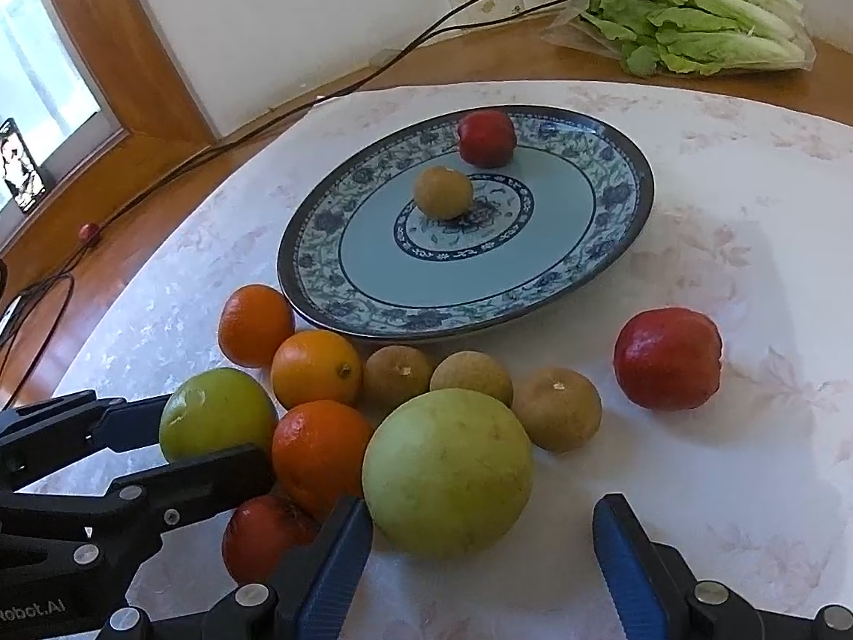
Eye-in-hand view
<question>Please report the distance between the lens and the blue patterned plate. [metres] Roughly is fine. Return JSON.</question>
<answer>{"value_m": 0.20}</answer>
<question>Can the hand, opened 0.07 meters, get around the big green fruit seen at column 448, row 464? Return JSON.</question>
<answer>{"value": true}</answer>
<question>What's the camera depth reading for the red fruit seen at column 669, row 350? [metres] Roughly is fine. Return JSON.</question>
<answer>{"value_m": 0.12}</answer>
<question>distance from camera to the big green fruit seen at column 448, row 464? [metres] Roughly is fine. Return JSON.</question>
<answer>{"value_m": 0.10}</answer>
